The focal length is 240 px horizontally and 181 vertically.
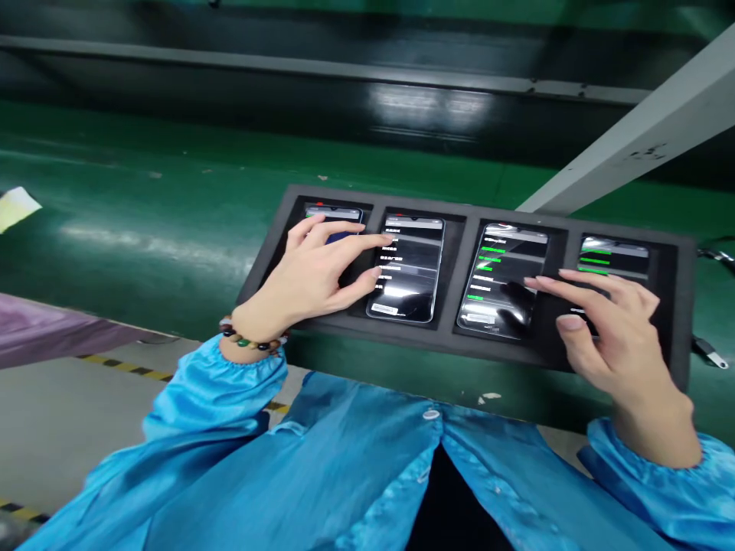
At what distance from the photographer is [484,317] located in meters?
0.26

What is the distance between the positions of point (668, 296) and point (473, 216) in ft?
0.78

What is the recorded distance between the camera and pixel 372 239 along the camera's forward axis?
0.766ft

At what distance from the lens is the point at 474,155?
0.40m

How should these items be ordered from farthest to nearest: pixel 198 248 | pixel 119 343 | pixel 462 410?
pixel 119 343
pixel 198 248
pixel 462 410

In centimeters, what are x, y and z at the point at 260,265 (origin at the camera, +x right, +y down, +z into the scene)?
(-13.0, -1.7, 31.0)

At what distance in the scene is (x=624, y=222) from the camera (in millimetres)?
367

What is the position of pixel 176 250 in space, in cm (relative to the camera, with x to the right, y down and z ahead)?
(-32.8, -5.9, 45.1)

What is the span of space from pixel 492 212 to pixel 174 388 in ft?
1.43

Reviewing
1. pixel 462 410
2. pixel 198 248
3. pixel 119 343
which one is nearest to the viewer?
pixel 462 410

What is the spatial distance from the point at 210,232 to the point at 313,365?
35.0 cm

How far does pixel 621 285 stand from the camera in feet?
0.62

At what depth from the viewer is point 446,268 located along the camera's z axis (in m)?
0.28

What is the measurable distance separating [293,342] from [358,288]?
0.20 m

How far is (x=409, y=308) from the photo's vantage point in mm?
279

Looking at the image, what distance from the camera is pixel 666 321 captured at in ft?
0.72

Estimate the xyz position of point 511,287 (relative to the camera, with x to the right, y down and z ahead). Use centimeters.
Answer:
(18.3, 2.1, 28.4)

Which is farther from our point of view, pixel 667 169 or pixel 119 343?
pixel 119 343

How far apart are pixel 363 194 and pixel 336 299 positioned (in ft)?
0.62

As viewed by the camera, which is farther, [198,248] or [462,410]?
[198,248]

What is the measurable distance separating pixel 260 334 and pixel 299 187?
0.796ft

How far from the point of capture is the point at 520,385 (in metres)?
0.31
